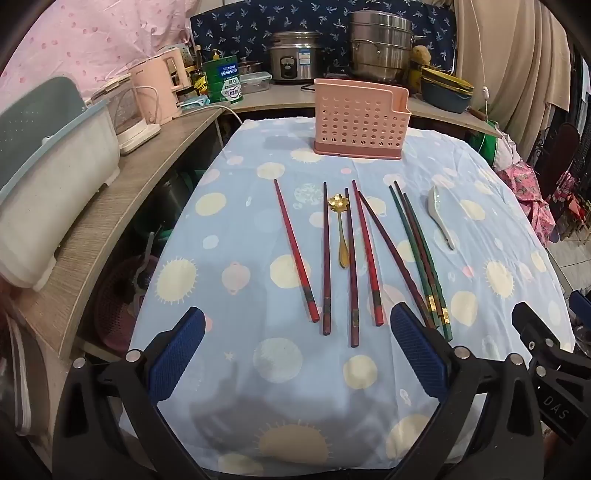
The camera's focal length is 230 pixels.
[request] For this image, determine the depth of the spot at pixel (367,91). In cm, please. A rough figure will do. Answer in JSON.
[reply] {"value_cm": 31}
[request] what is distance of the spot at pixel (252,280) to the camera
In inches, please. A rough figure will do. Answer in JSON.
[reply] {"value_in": 10}
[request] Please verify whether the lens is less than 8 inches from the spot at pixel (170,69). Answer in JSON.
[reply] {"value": false}
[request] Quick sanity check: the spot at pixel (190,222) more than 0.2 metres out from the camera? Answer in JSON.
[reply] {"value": true}
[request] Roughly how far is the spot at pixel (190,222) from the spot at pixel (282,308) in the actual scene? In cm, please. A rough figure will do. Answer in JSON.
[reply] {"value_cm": 20}
